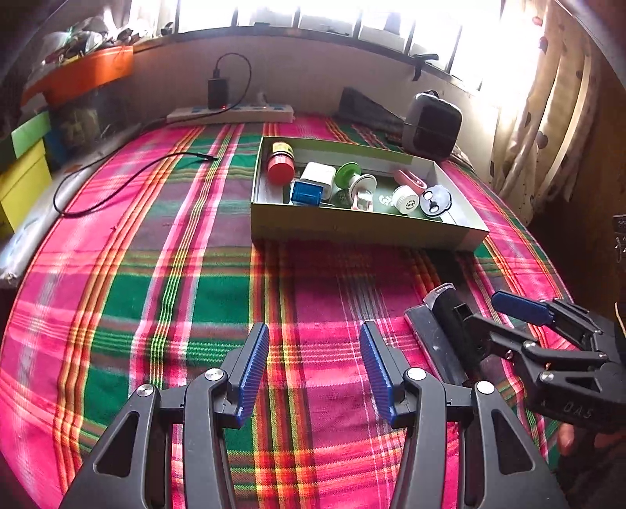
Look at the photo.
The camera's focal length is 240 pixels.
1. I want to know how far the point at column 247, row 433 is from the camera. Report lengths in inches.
4.0 inches
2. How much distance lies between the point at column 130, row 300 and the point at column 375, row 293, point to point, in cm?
18.1 centimetres
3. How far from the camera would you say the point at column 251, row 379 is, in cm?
8.3 centimetres
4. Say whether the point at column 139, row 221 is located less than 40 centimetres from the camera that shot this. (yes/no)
Yes
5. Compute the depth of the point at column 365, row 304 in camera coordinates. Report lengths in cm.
16.8 centimetres
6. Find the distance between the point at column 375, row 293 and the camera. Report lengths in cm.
17.6 centimetres
